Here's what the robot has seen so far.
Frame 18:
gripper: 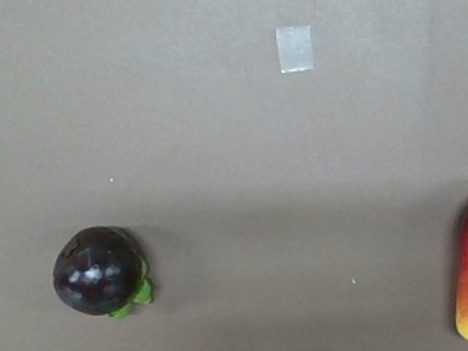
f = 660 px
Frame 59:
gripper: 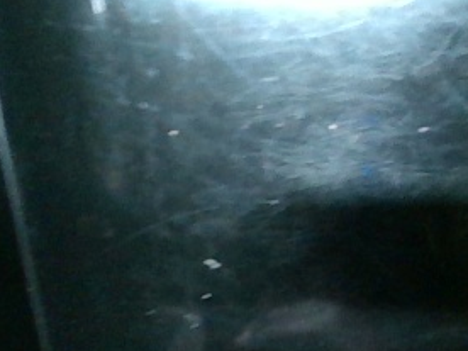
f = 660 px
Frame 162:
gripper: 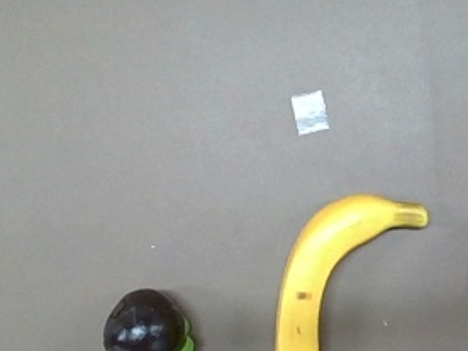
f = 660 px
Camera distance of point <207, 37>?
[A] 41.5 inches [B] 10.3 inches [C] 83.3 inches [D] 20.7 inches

D

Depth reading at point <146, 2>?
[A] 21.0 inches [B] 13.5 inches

A

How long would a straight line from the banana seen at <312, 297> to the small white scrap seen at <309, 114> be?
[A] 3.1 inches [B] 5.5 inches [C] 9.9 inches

B

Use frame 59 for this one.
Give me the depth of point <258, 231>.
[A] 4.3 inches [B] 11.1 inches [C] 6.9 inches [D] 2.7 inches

C

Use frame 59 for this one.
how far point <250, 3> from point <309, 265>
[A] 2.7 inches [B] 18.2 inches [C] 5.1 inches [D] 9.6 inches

A

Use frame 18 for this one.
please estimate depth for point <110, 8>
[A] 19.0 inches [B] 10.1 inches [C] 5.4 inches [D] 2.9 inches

A

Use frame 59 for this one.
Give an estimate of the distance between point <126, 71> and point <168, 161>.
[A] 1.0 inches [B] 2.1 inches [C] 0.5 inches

A

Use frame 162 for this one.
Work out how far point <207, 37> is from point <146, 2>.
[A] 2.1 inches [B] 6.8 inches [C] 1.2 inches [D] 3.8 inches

A

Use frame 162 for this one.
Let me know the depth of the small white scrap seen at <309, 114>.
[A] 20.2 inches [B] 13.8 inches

A

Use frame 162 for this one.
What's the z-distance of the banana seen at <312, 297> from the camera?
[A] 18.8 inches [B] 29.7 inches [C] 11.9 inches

A

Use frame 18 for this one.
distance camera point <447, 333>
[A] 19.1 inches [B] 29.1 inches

A

